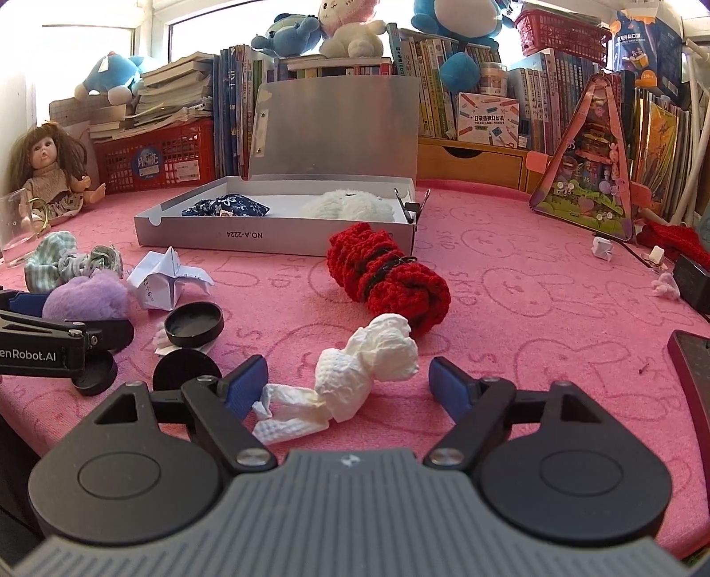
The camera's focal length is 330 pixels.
Prompt: how wide would u say the red knitted roll seen at (366, 263) is
Response: Probably around 37 millimeters.

Prompt: Which one's further back, the white tissue seen at (380, 351) or the red knitted roll seen at (366, 263)?
Response: The red knitted roll, I'd say.

